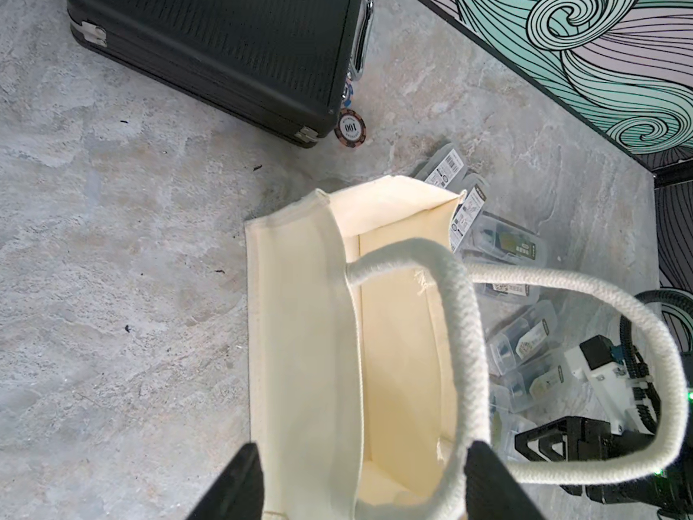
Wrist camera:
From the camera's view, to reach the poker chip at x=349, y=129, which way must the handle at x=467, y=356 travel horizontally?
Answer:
left
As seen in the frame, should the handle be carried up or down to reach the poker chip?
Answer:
up
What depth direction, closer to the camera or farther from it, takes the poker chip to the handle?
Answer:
closer
